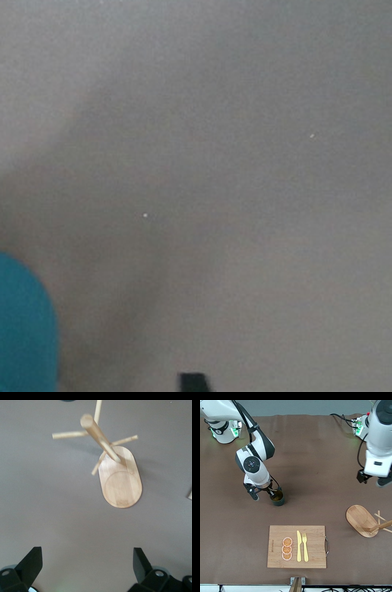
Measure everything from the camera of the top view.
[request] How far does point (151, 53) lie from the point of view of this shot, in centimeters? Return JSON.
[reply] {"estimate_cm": 20.7}
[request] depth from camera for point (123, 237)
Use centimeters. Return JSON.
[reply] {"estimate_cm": 21.9}
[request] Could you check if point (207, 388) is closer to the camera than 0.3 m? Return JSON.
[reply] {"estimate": true}
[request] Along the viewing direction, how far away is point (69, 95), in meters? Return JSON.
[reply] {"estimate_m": 0.204}
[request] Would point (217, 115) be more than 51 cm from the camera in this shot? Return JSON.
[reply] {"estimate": false}
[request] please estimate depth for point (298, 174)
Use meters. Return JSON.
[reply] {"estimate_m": 0.227}
